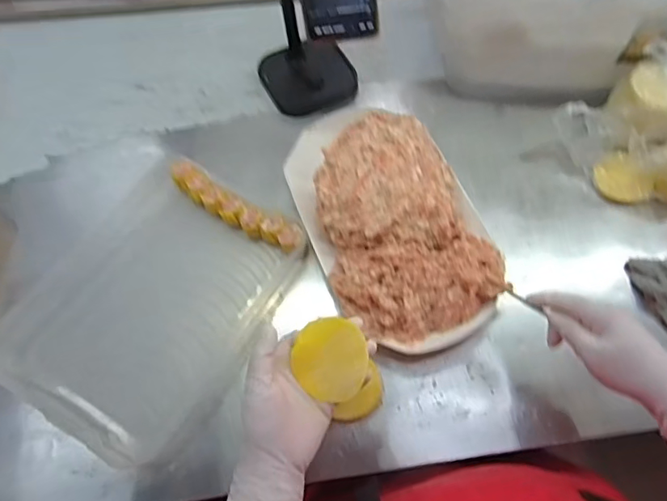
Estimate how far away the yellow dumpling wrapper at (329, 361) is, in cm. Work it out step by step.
Endpoints: (329, 317), (329, 406)
Real span ~ 8.0 cm
Span in pixels = 406 - 317 = 89 px
Focal length ~ 510 px
Depth = focal length * real span / span in pixels = 510 * 8.0 / 89 = 45.8 cm
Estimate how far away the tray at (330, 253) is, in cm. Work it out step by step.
Endpoints: (335, 113), (451, 347)
Real span ~ 30.8 cm
Span in pixels = sqrt((451 - 335)**2 + (347 - 113)**2) = 261 px
Depth = focal length * real span / span in pixels = 510 * 30.8 / 261 = 60.2 cm
